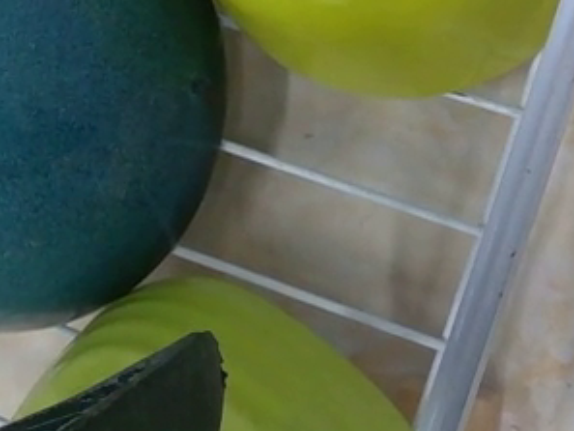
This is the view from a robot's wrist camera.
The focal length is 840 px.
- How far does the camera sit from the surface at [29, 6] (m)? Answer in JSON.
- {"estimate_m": 0.182}
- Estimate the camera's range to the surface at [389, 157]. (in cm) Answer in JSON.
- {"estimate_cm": 23.0}
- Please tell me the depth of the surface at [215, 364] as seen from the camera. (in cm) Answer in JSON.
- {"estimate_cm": 14.9}
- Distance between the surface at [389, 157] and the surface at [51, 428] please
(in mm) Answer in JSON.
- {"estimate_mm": 143}
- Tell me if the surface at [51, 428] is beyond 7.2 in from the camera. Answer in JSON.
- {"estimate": false}
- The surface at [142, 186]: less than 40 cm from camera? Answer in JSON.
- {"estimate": true}
